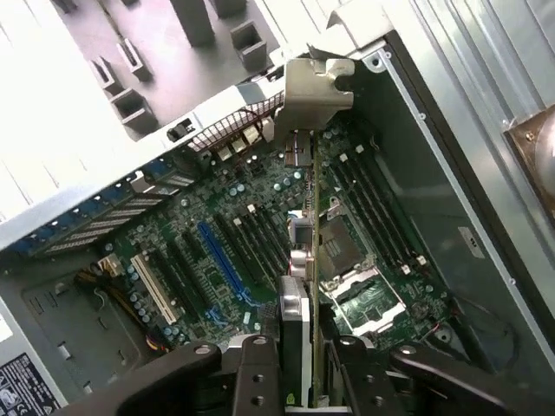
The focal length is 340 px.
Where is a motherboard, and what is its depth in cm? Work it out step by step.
Location: (199, 263)
Edge pixels: (128, 298), (406, 220)
Span in the image = sqrt((406 - 128)^2 + (298 - 220)^2) = 289 px
Real span ≈ 33.2 cm
Distance = focal length * real span / span in the image = 340 * 33.2 / 289 = 39.1 cm
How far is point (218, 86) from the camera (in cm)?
40.3
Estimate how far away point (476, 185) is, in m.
0.245
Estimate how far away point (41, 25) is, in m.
0.404
